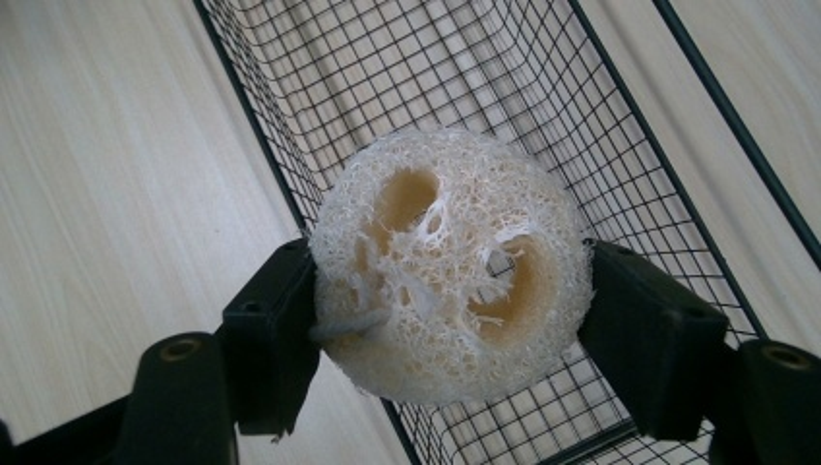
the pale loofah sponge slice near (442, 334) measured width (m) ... 0.050
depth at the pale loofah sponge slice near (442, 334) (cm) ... 7.2
